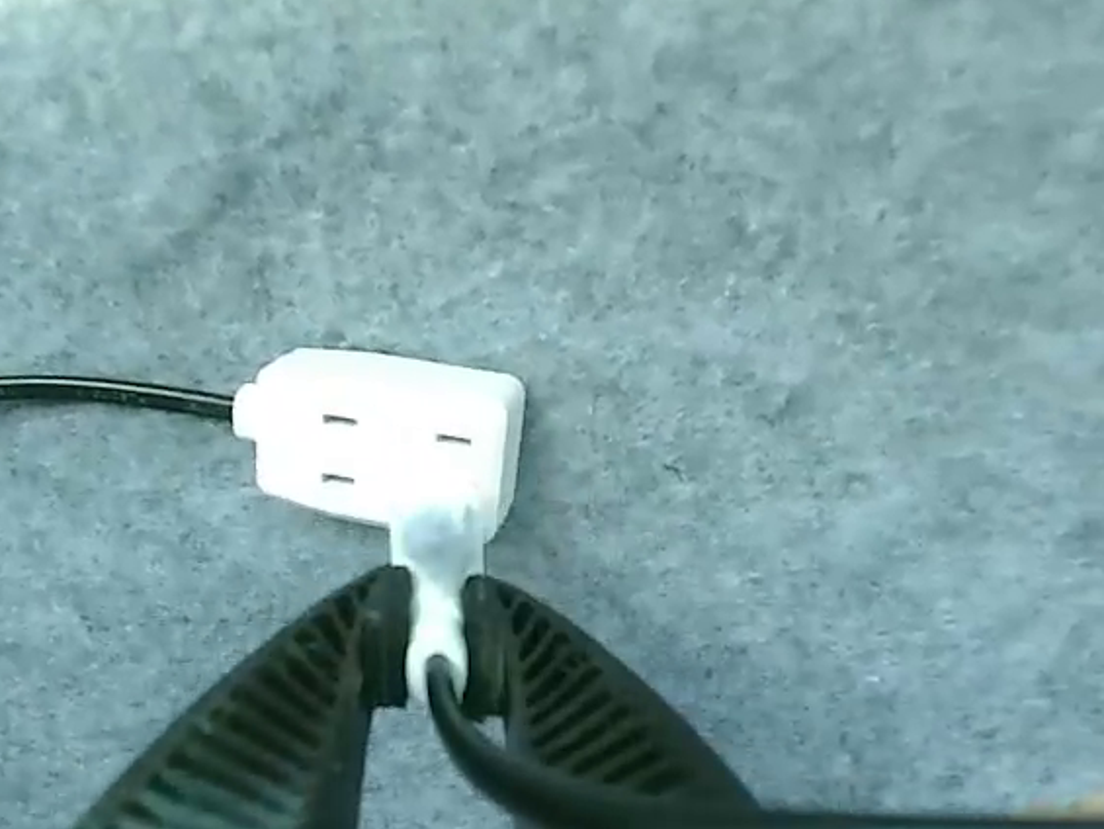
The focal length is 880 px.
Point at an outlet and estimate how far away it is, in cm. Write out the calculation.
Position in the image: (350, 429)
Edge pixels: (365, 521), (386, 354)
Span in the image = sqrt((386 - 365)^2 + (521 - 354)^2) = 168 px
Actual span: about 3.3 cm
Distance = focal length * actual span / span in the image = 880 * 3.3 / 168 = 17.3 cm
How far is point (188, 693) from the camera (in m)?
0.21
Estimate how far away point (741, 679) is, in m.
0.19
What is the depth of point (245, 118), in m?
0.16
